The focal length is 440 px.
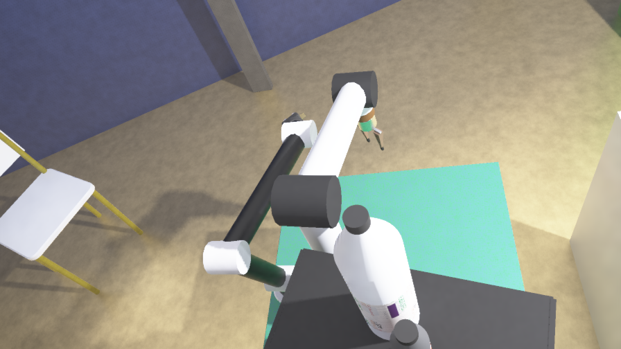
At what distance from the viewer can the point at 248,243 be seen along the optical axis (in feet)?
3.31

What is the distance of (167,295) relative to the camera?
2.23 meters

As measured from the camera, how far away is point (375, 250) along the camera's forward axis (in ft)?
1.66

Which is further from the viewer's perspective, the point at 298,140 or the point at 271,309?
the point at 271,309

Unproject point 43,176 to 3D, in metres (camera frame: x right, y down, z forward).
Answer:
(-1.420, 0.013, 2.336)

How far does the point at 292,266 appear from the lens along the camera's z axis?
1284 millimetres

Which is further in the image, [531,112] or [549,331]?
[531,112]

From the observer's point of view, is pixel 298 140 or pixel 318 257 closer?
pixel 318 257

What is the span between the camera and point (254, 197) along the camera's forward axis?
105.7 centimetres

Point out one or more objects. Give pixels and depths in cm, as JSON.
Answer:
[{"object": "bottle", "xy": [375, 270], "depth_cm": 51.5}]

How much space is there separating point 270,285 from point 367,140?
0.58m

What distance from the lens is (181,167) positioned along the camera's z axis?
2.76m

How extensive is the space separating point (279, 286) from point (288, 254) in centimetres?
21.4

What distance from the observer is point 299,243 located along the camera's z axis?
1474 mm

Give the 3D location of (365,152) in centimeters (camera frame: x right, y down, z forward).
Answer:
(30.4, -12.0, 242.4)

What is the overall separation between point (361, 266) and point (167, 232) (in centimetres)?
215.7

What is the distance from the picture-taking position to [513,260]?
124.4 centimetres

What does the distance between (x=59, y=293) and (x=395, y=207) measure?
201.2 cm
